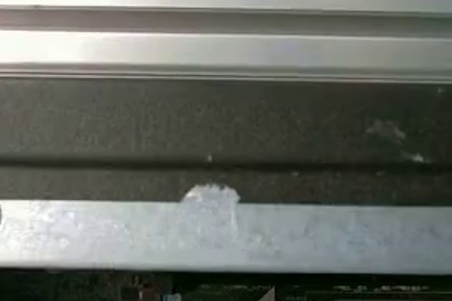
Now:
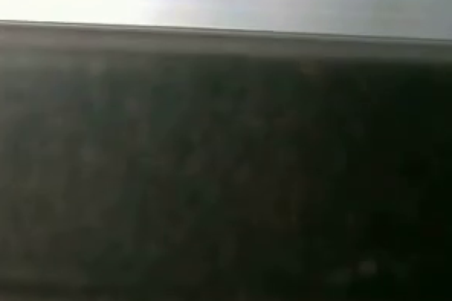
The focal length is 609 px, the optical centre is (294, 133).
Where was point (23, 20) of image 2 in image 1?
[199, 7]
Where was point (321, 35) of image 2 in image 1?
out of view
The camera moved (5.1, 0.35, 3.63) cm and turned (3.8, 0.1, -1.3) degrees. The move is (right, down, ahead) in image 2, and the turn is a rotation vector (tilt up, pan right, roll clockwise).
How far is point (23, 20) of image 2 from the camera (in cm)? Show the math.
Match in image 1: (199, 7)
Lens distortion: small
Corrected for the turn = (199, 7) rotated by (-3.8, -0.1, 1.3) degrees = (201, 46)
Shift in x = 201 - 23 = 178 px
Pixels from centre = 201 - 294 = -93 px
Depth = (focal length * move right - pixels from centre * move ahead) / shift = (609 * 5.1 - (-93) * 3.63) / 178 = (3105.9 - (-337.59)) / 178 = 3443.49 / 178 = 19.3 cm
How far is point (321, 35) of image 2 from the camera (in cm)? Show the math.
Match in image 1: out of view, so can't triangulate
Depth by eye ~ 19.4 cm
